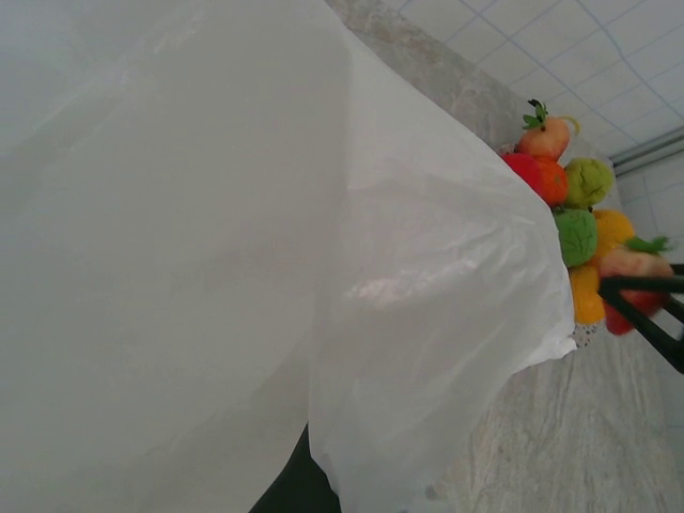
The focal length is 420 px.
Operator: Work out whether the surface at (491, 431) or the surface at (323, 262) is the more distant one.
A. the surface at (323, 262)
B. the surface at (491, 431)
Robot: B.
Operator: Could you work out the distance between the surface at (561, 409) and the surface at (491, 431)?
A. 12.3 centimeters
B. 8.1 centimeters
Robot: A.
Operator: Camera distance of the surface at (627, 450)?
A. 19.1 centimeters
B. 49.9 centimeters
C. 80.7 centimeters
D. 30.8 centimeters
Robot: B.
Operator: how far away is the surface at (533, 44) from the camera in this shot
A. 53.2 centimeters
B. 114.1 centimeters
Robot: A.
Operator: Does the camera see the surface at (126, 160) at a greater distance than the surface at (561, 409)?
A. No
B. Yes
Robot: A.
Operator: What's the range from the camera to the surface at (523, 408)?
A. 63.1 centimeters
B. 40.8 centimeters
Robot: B.
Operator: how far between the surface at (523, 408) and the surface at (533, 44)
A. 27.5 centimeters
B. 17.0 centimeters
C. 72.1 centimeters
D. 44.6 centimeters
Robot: D.
